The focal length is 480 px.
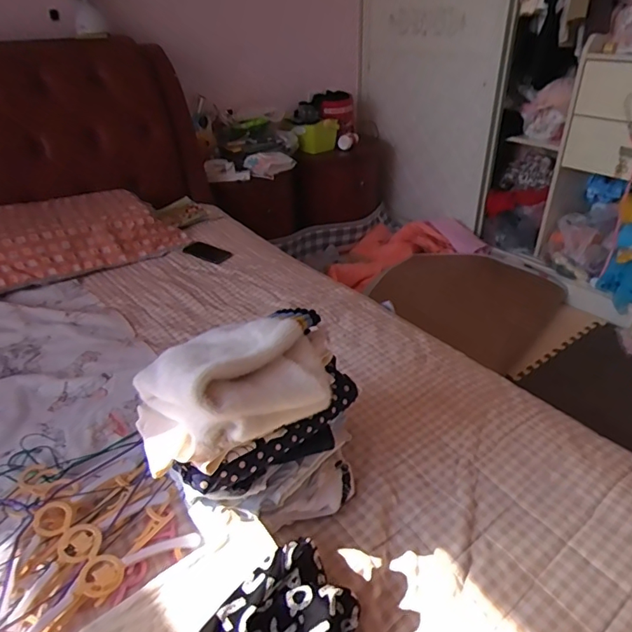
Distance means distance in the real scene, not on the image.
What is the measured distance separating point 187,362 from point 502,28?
2002 mm

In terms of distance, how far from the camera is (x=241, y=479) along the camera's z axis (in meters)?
0.62

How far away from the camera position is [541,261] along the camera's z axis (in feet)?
7.30

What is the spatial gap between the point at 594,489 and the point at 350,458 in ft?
1.28

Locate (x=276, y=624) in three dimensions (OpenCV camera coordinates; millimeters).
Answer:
(-44, 351, 551)

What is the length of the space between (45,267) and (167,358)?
0.94 m

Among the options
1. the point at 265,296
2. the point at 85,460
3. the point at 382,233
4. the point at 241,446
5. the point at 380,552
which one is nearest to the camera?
the point at 241,446

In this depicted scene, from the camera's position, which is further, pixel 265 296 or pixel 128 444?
pixel 265 296

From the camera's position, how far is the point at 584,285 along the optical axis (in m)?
2.05

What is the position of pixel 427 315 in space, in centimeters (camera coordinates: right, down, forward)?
(42.9, -0.4, 186.6)

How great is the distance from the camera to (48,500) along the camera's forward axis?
737mm

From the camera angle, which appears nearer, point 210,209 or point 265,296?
point 265,296

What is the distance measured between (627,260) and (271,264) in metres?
1.44

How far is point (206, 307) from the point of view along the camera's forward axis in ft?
4.23

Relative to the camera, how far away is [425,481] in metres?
0.79

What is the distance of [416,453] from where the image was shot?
84.9 centimetres

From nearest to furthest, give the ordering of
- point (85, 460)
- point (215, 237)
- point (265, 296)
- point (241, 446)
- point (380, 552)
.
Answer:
point (241, 446), point (380, 552), point (85, 460), point (265, 296), point (215, 237)

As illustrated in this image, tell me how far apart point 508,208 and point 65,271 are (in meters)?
1.86

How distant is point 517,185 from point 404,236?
579 millimetres

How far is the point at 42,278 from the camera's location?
4.463ft

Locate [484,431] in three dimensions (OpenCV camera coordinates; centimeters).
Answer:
(30.8, 21.1, 88.5)

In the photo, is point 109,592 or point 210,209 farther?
point 210,209

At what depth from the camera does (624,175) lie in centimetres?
186.9
